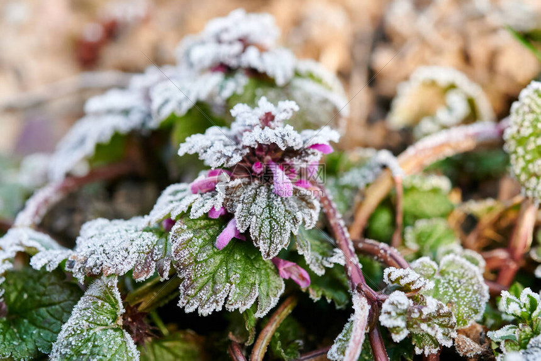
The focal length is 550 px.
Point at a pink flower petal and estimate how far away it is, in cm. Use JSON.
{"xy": [292, 272], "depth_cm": 8.4}
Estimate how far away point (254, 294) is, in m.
0.078
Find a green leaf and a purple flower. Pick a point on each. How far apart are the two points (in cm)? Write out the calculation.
Green leaf: at (221, 270), depth ≈ 7.9 cm
Purple flower: at (207, 182), depth ≈ 8.3 cm
Gap in the image plane ≈ 1.3 cm
Depth gap = 8.3 - 7.9 = 0.4 cm
Distance = sqrt(gap in the image plane^2 + depth gap^2) = sqrt(1.3^2 + 0.4^2) = 1.4 cm
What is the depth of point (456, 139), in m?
0.114
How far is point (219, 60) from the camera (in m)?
0.113
